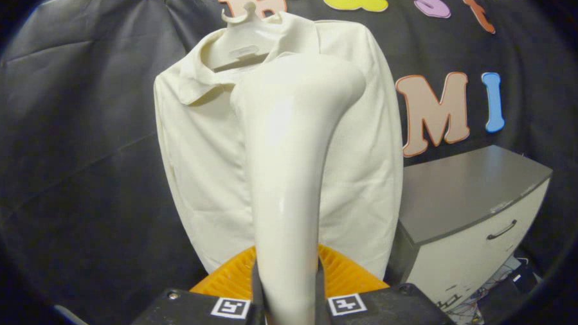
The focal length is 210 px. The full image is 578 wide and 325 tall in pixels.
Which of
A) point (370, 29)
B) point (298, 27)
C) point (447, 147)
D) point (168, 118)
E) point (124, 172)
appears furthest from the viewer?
point (447, 147)

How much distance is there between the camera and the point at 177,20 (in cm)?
54.1

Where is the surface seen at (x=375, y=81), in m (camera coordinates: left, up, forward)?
(-0.125, 0.135, 0.267)

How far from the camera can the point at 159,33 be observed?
1.614 ft

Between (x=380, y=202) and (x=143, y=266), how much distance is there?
648mm

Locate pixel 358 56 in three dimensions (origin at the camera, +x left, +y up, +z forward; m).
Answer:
(-0.102, 0.180, 0.262)

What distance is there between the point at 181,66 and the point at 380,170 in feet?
1.221

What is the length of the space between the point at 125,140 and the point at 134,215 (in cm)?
23.3

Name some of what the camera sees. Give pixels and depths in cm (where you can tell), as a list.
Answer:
- black cloth wall [67,131]
- shirt [195,158]: 32.0 cm
- white hanger [243,41]
- steamer [288,177]
- cabinet [465,196]: 33.4 cm

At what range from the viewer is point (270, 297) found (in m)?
0.090

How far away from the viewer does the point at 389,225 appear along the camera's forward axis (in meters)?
0.308

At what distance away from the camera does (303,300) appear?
0.090 metres

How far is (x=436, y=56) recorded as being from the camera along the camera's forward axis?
1.701 feet

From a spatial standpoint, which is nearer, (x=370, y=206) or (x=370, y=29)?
(x=370, y=206)

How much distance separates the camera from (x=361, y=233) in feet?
1.019

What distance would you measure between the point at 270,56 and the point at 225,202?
26.4cm

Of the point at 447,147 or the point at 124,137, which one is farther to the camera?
the point at 447,147

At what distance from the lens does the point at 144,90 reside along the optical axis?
0.477 m
